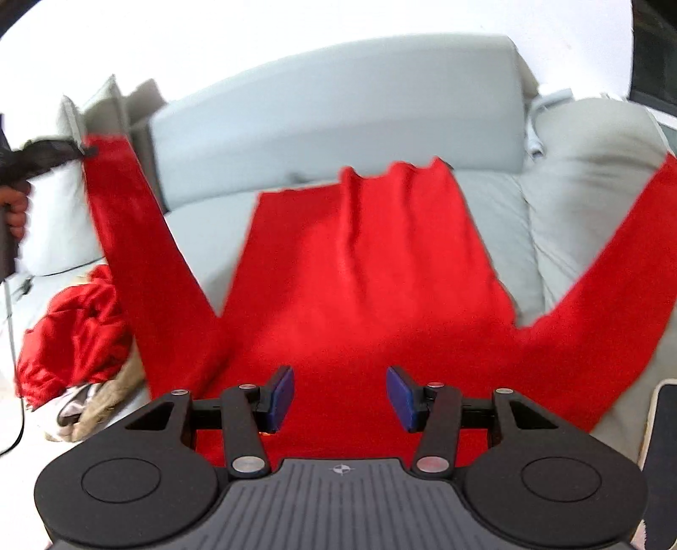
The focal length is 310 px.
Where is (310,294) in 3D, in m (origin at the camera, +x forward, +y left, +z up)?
(0.411, 0.045, -0.001)

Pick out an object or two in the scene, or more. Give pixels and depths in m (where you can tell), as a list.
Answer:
- pale grey sofa (339, 123): 0.546 m
- padded armrest (593, 148): 0.339 m
- dark cable (11, 339)

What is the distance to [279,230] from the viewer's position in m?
0.520

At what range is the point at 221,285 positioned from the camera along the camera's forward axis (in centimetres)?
47.6

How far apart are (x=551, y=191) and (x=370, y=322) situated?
33.5 cm

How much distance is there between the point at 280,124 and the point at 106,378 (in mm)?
564

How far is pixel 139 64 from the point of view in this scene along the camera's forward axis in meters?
0.586

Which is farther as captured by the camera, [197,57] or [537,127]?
[197,57]

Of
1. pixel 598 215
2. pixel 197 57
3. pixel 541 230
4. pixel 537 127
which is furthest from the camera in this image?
pixel 197 57

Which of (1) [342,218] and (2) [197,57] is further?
(2) [197,57]

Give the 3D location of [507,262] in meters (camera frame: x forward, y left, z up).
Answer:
(0.380, -0.217, 0.040)

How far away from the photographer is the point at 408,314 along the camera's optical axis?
0.350m

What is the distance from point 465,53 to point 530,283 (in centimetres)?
41.4

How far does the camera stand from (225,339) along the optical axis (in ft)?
1.230

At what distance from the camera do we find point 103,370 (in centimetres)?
33.9

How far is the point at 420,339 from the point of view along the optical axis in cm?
32.3

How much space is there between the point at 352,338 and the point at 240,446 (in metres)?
0.285

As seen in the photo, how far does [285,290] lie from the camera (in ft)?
1.401
